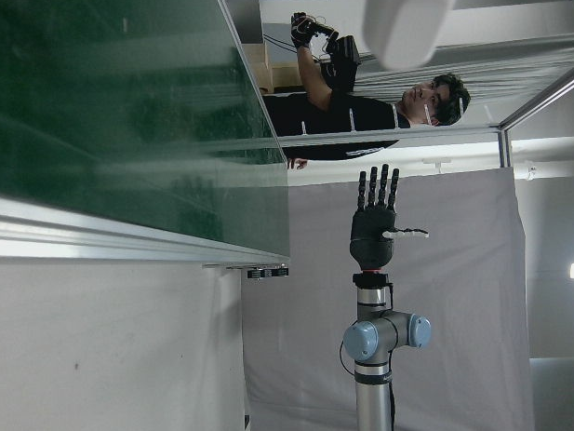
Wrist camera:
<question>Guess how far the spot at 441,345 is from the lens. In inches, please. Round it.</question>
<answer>About 55 in.</answer>
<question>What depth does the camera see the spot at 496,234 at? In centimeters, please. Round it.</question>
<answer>About 141 cm.</answer>
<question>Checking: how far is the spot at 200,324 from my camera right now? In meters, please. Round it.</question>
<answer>About 1.01 m.</answer>
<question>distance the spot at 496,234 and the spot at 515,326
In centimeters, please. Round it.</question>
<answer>About 30 cm.</answer>
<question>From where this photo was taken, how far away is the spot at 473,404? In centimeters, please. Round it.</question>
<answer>About 136 cm.</answer>
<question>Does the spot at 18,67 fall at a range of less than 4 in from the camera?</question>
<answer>No.</answer>
